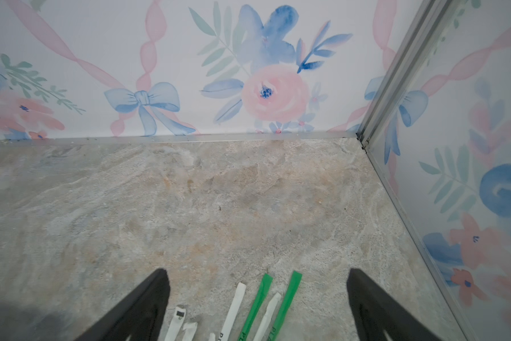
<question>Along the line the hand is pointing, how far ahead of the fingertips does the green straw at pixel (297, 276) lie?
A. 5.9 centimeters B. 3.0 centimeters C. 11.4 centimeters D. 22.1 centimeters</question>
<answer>C.</answer>
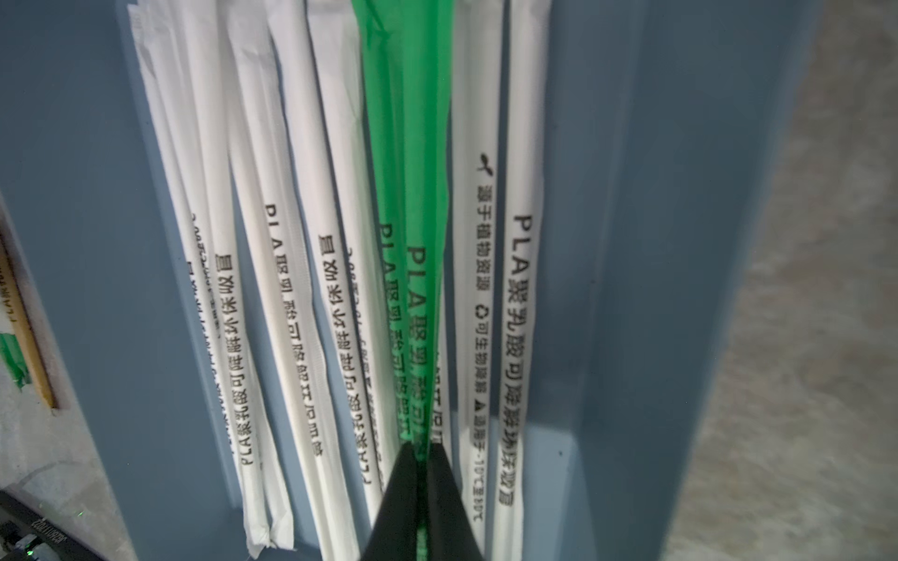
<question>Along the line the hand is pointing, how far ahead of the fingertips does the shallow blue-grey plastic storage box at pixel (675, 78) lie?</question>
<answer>1.8 centimeters</answer>
